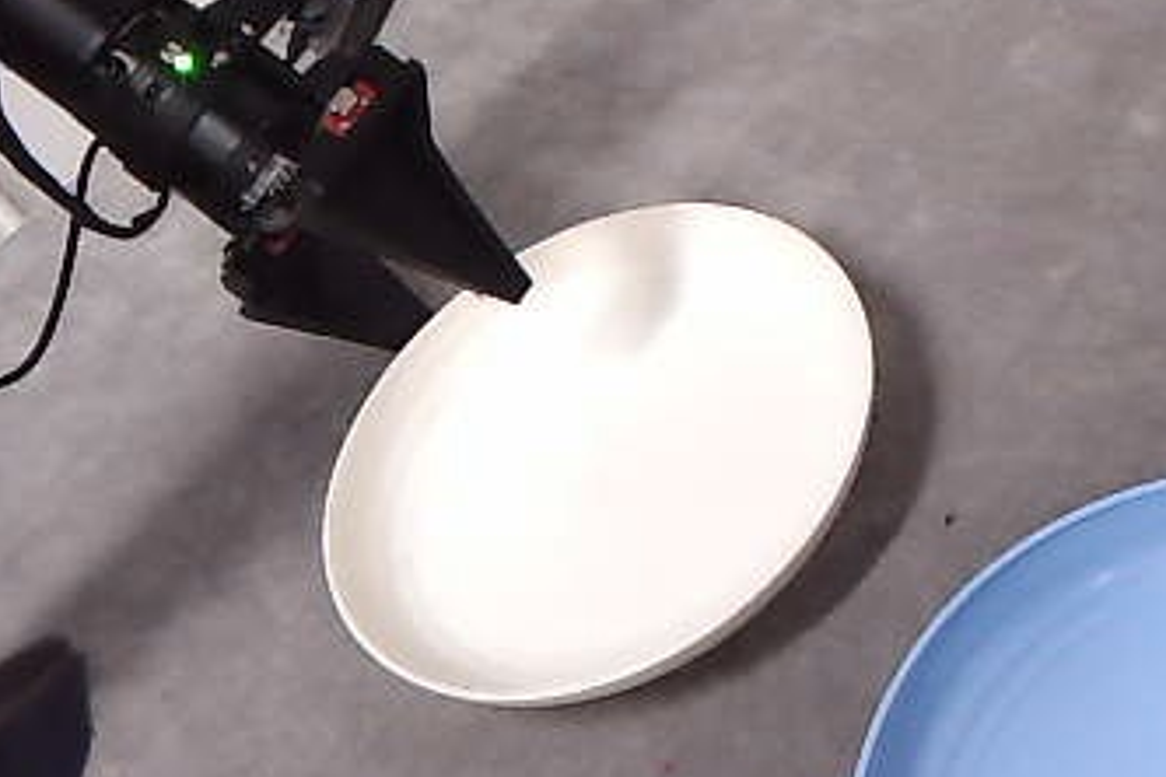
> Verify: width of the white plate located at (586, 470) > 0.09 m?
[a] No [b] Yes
b
